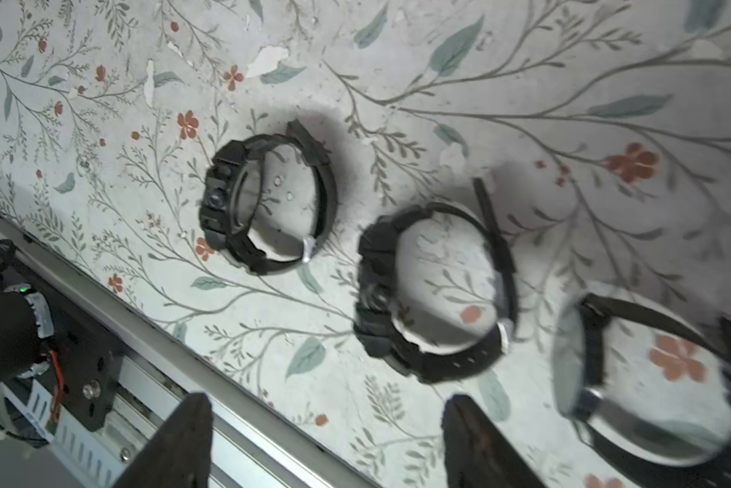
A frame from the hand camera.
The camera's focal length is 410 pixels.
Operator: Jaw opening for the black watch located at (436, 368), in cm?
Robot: 6.9
